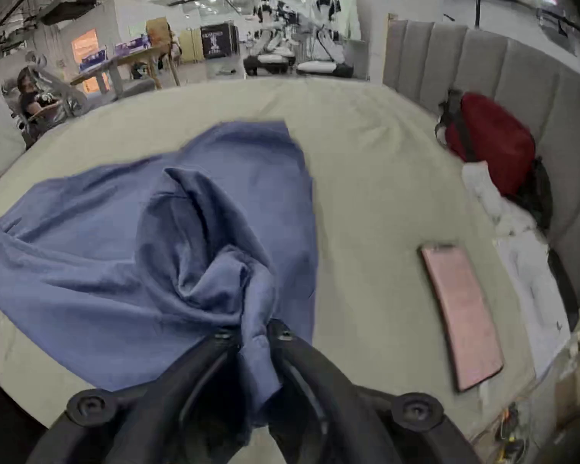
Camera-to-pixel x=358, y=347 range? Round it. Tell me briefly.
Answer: 0.16 meters or so.
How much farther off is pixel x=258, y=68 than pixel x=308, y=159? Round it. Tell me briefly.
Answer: Roughly 2.41 meters.
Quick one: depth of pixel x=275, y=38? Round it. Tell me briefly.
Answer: It's roughly 2.58 meters from the lens.
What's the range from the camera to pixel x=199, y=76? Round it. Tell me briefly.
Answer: 3.26 meters, roughly.
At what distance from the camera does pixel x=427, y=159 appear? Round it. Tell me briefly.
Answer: The depth is 0.37 meters.
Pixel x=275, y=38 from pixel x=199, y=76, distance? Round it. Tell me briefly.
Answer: 1.71 meters
